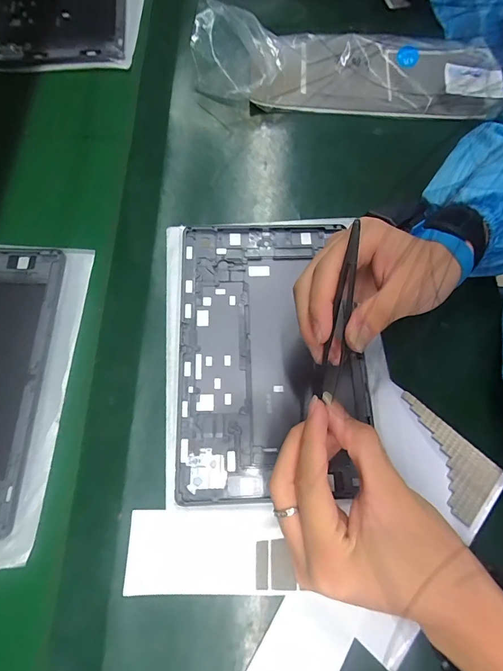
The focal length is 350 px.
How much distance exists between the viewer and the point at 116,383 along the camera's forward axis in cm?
30.8

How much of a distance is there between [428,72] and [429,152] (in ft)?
0.265

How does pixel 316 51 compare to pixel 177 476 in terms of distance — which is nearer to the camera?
pixel 177 476

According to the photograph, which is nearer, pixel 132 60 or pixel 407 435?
pixel 407 435

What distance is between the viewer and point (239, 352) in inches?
12.65

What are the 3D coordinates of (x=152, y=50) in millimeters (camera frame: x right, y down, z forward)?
(-119, -342, 412)

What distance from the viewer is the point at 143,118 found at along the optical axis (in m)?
0.385

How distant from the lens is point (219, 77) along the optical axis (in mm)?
388

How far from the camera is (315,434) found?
220mm

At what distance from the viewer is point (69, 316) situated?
0.327 metres

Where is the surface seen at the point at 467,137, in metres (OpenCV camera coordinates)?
(0.201, -0.184, 0.320)

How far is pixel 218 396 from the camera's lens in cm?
30.9

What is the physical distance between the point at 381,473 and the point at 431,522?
0.121ft

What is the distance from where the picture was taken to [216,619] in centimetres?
26.4

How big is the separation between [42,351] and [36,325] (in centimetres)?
2.7

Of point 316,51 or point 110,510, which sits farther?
point 316,51

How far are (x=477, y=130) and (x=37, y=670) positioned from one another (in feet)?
1.814

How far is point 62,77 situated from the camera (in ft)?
1.349

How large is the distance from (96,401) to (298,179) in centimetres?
29.8

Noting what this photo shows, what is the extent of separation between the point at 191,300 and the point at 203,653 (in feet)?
0.889

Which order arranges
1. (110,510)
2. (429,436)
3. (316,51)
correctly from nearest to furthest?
(110,510) → (429,436) → (316,51)

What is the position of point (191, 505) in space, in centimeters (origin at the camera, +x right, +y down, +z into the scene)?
(-4.7, 13.2, 28.0)

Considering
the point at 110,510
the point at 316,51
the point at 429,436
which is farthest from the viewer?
the point at 316,51
